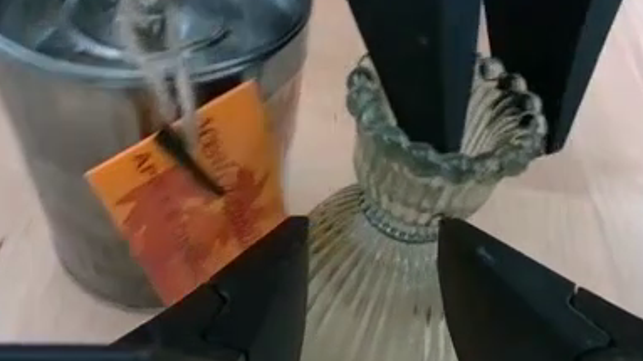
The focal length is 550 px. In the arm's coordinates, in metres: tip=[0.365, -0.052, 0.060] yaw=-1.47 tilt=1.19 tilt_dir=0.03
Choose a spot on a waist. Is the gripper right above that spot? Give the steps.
Waist: at (405, 227)
Where the gripper would land: (351, 299)
Offset right in the picture ≈ 0.010 m
Offset up in the picture ≈ 0.010 m
Picture right, in the arm's axes = (cos(yaw), sin(yaw)) = (cos(-1.47), sin(-1.47)) = (0.101, -0.995)
Picture up, in the arm's axes = (-sin(yaw), cos(yaw)) = (0.995, 0.101)
Move = offset right · picture right + offset up · picture up = 0.010 · (0.101, -0.995) + 0.010 · (0.995, 0.101) = (0.011, -0.009) m
New position = tip + move = (0.365, -0.052) + (0.011, -0.009) = (0.376, -0.061) m
Length of the move = √(0.011² + (-0.009)²) = 0.014 m
Lined up (within 0.02 m)? 0.014 < 0.02, so yes
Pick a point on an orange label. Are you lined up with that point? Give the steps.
Orange label: at (203, 204)
Where the gripper would land: (351, 299)
Offset right in the picture ≈ -0.033 m
Offset up in the picture ≈ 0.000 m
Picture right, in the arm's axes = (cos(yaw), sin(yaw)) = (cos(-1.47), sin(-1.47)) = (0.101, -0.995)
Picture up, in the arm's axes = (-sin(yaw), cos(yaw)) = (0.995, 0.101)
Move = offset right · picture right + offset up · picture up = -0.033 · (0.101, -0.995) + 0.000 · (0.995, 0.101) = (-0.003, 0.033) m
New position = tip + move = (0.365, -0.052) + (-0.003, 0.033) = (0.362, -0.019) m
Length of the move = √((-0.003)² + 0.033²) = 0.033 m
Lined up (within 0.02 m)? 0.033 ≥ 0.02, so no
